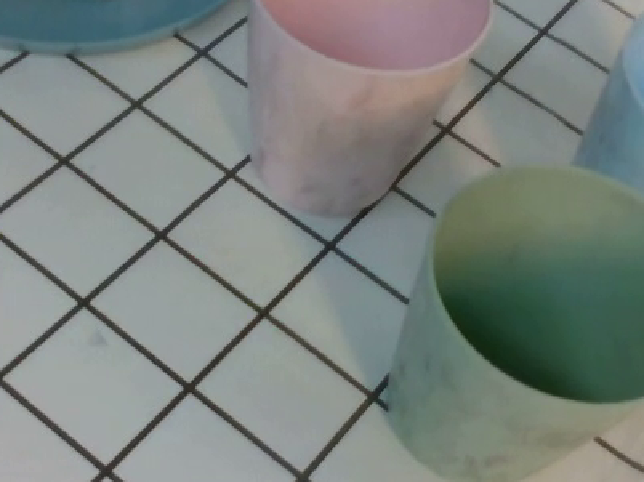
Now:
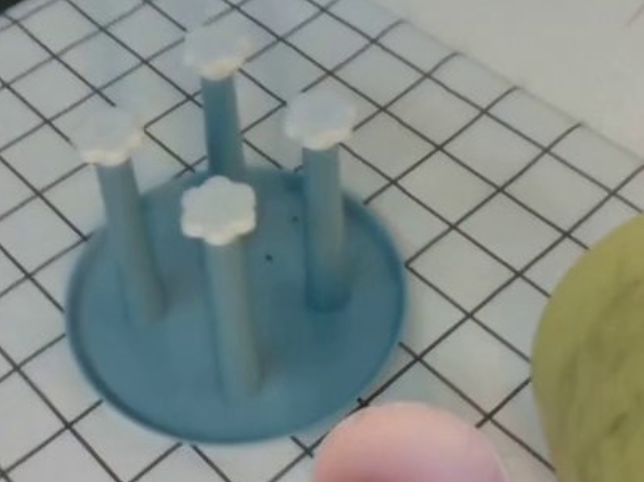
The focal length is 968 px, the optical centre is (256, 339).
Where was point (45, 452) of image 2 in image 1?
out of view
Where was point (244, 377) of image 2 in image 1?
out of view
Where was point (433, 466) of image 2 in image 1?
[377, 10]
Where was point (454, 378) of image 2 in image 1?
out of view
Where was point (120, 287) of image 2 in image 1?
out of view
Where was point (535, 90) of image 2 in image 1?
out of view
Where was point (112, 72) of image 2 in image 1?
out of view
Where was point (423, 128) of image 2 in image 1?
out of view
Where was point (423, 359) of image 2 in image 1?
out of view
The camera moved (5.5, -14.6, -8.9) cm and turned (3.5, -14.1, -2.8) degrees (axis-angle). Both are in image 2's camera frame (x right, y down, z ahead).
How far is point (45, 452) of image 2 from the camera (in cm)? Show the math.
In image 1: out of view, so can't triangulate
Estimated depth ~ 49.0 cm
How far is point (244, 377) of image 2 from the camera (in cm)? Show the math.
In image 1: out of view, so can't triangulate
Estimated depth ~ 49.1 cm
